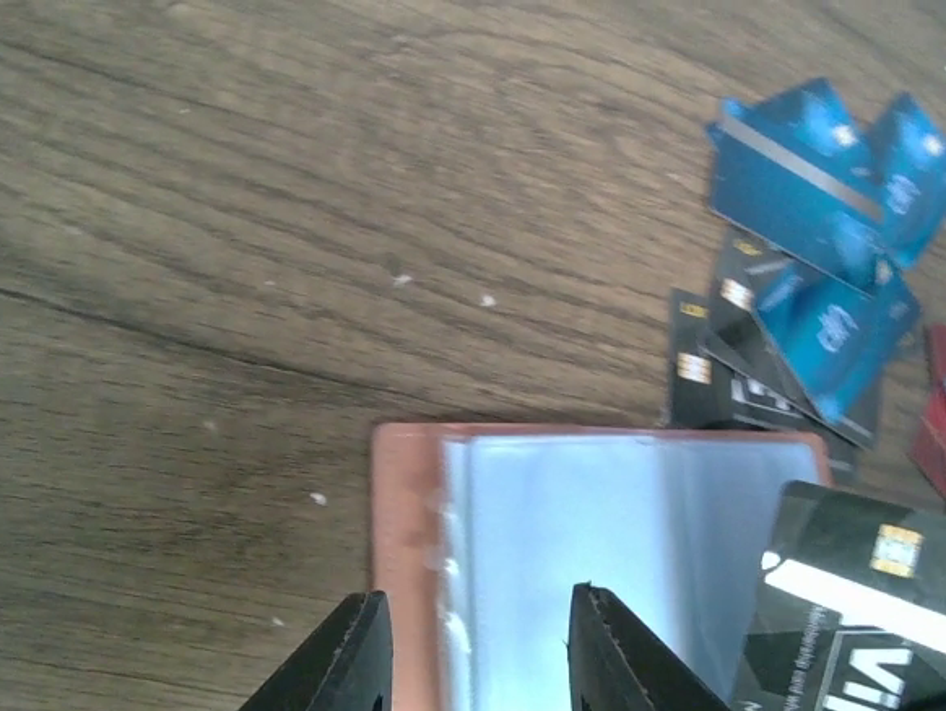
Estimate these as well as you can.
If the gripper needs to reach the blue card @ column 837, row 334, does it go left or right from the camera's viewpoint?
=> right
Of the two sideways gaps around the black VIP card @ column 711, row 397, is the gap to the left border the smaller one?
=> no
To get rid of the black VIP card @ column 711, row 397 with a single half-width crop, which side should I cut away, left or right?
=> right
